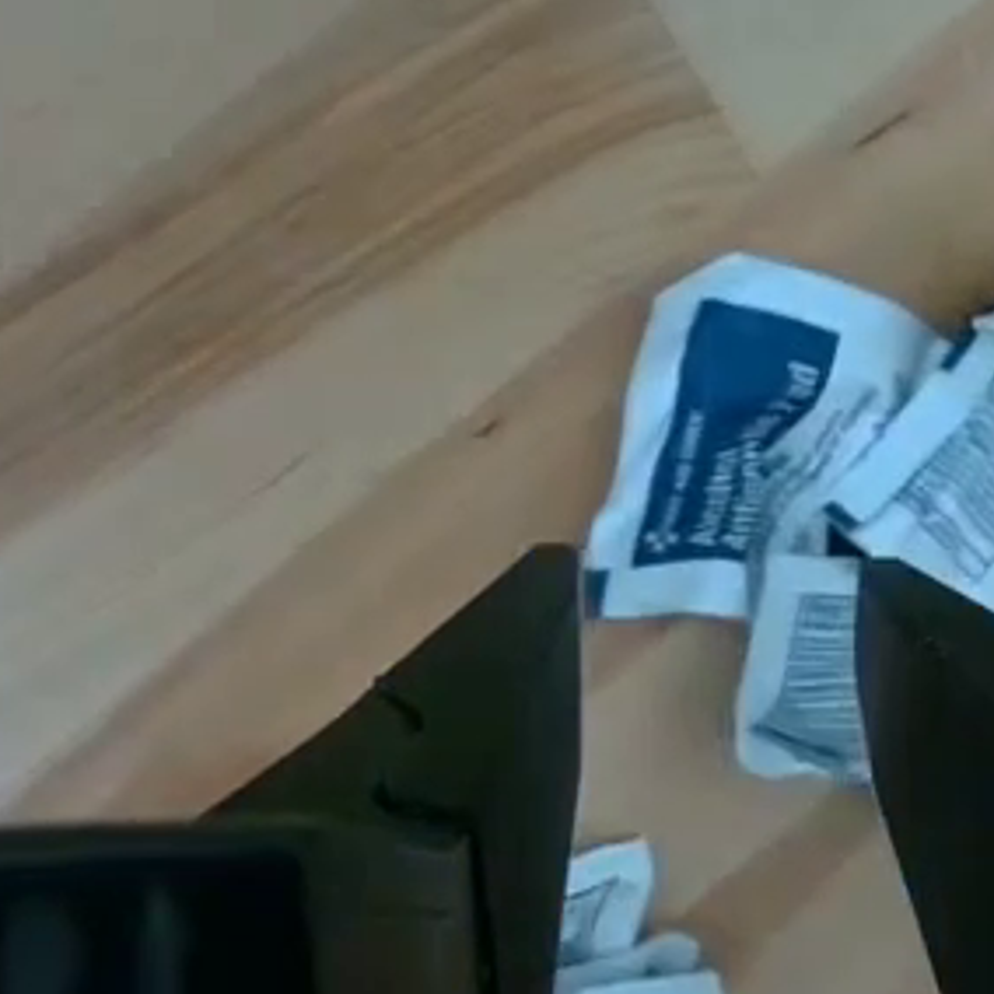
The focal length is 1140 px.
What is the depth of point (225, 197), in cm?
12.0
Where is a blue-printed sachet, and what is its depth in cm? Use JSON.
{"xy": [719, 449], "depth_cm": 14.5}
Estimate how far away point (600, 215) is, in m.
0.132
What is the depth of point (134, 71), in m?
0.113
